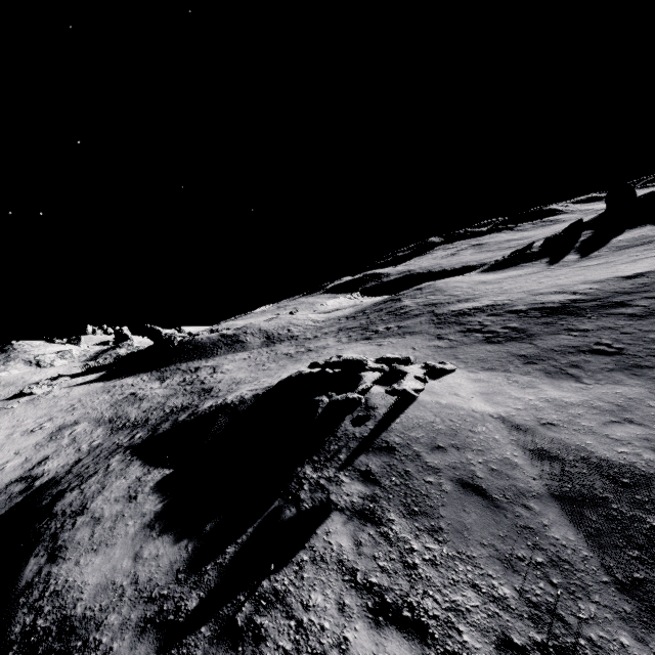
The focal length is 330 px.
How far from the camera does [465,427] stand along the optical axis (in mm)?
9086

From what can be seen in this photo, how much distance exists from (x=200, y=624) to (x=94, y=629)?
2.35 m

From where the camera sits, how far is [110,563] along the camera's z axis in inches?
307

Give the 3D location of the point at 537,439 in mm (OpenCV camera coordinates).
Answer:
(5168, 2754, 8047)

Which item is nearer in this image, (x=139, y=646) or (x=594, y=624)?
(x=594, y=624)

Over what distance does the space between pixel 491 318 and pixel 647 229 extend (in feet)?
94.0

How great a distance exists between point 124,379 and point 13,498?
22586mm

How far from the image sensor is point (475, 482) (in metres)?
7.43

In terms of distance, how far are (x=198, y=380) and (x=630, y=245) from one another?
1558 inches

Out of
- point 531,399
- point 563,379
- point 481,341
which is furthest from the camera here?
point 481,341

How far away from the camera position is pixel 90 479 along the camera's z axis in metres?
12.7

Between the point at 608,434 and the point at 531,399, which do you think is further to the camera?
the point at 531,399

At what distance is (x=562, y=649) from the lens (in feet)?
15.1

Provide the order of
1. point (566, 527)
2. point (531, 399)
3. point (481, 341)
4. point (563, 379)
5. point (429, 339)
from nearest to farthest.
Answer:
1. point (566, 527)
2. point (531, 399)
3. point (563, 379)
4. point (481, 341)
5. point (429, 339)

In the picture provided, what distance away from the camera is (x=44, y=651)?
237 inches

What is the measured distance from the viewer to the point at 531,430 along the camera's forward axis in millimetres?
8352

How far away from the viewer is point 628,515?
5941mm

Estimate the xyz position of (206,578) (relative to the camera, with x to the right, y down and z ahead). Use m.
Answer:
(-2.39, 4.95, 6.45)

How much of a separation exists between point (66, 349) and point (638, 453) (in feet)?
212

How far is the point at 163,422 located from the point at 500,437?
17.0 metres

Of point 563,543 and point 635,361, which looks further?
point 635,361

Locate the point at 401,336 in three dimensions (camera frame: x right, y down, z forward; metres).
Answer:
(4.55, 0.53, 20.08)

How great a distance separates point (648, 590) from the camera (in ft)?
16.3
